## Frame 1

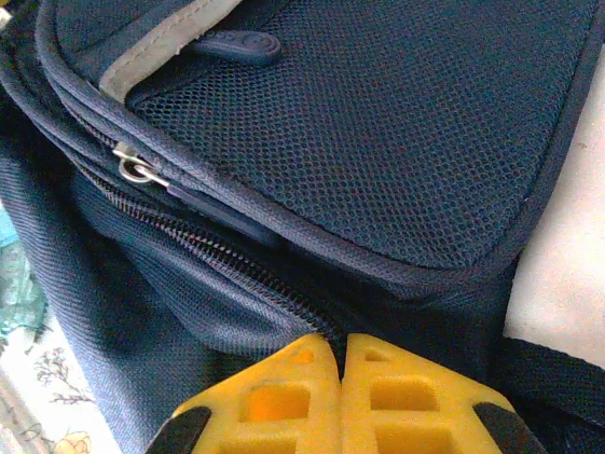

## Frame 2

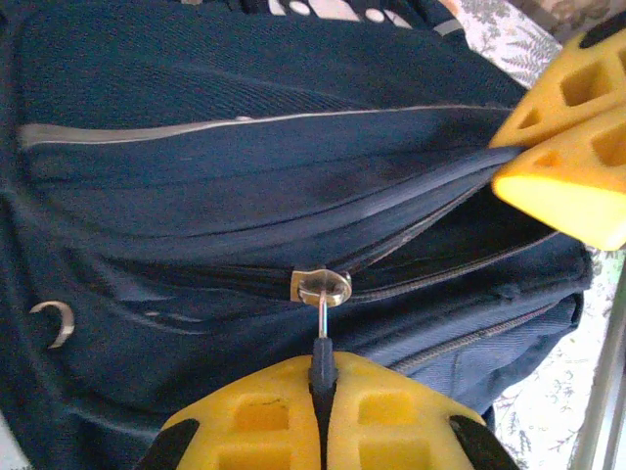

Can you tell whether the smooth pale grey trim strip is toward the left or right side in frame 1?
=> left
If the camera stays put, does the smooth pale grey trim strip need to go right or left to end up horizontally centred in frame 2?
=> left
